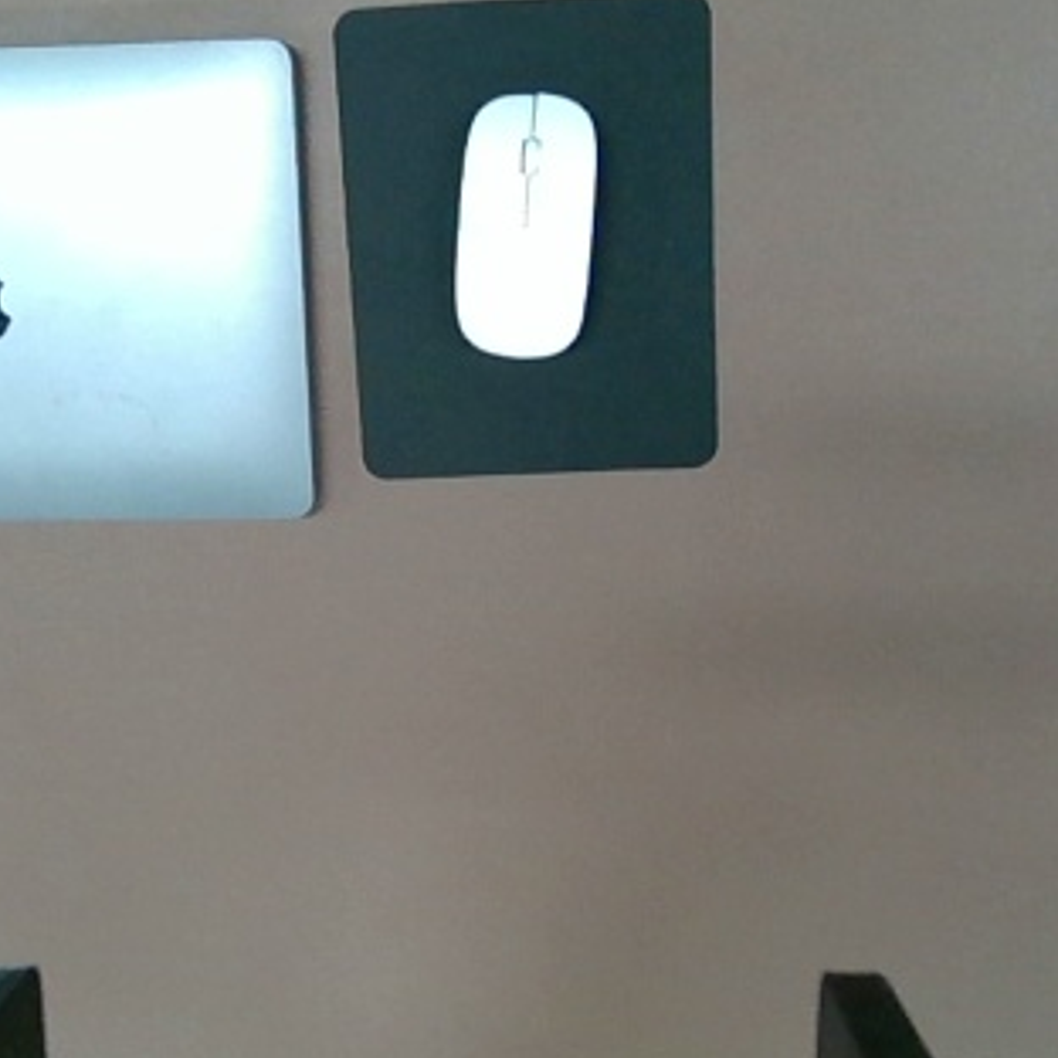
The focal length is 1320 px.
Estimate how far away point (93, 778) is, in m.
0.652
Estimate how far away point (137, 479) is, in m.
0.615
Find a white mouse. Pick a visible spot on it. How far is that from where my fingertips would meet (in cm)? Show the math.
Where the fingertips would meet: pixel (430, 1040), depth ≈ 16.4 cm
White mouse: pixel (527, 147), depth ≈ 56.4 cm
Forward = object depth - fingertip depth = 56.4 - 16.4 = 40.0 cm
Right of the fingertips ≈ 1.7 cm
Down from the fingertips ≈ -23.2 cm
Straight-line distance = √(forward² + right² + down²) = √(40.0² + 1.7² + (-23.2)²) = 46.3 cm
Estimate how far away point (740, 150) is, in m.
0.577
